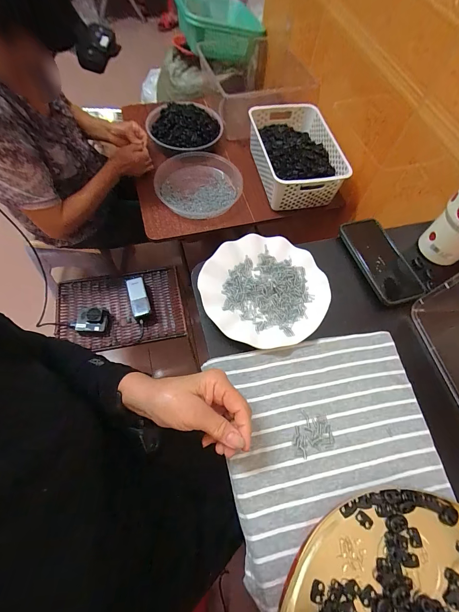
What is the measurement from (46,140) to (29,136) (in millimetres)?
62

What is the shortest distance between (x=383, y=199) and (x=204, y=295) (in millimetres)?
557

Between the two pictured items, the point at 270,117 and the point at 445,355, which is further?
the point at 270,117

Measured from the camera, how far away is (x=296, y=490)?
329mm

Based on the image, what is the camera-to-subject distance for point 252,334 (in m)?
0.399

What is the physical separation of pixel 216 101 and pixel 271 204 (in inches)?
29.16

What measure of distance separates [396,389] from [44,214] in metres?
0.826

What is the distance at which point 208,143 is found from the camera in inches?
34.98

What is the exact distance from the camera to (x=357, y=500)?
1.070 feet

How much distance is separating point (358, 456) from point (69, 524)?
369 millimetres

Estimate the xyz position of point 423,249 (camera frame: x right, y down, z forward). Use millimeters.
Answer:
(330, -95, 487)

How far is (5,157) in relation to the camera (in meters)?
0.615

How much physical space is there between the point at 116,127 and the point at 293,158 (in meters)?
0.504

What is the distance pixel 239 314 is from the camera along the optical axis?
42.0cm

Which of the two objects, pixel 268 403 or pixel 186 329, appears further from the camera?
pixel 186 329

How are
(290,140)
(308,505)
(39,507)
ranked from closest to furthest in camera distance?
(308,505)
(39,507)
(290,140)

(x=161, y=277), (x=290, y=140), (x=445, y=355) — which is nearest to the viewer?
(x=445, y=355)

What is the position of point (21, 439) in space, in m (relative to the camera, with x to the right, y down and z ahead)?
(-0.256, 0.165, 0.362)

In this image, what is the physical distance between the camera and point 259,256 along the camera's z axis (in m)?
0.462

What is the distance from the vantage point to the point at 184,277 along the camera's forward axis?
133.0 cm

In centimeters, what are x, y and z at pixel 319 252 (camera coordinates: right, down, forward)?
(16.0, -9.5, 51.2)

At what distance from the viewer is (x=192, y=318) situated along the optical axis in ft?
4.100

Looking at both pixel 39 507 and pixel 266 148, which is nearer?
pixel 39 507
